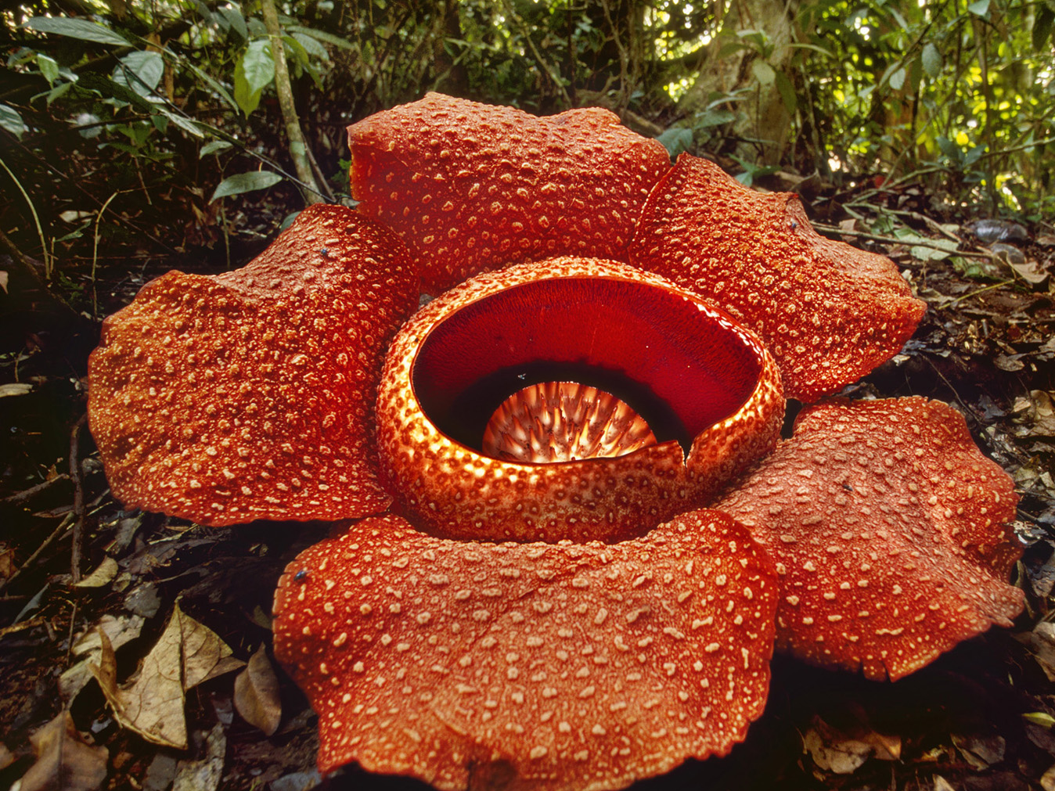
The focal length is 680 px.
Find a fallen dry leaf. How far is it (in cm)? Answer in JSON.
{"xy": [164, 679], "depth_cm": 50.0}
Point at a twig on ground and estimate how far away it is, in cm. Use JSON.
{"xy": [897, 240], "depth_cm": 106.1}
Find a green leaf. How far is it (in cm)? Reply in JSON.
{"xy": [77, 30], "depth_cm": 61.2}
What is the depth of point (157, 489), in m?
0.448
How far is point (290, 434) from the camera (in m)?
0.489
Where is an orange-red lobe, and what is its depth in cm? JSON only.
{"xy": [527, 656], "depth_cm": 40.0}
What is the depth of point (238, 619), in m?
0.543
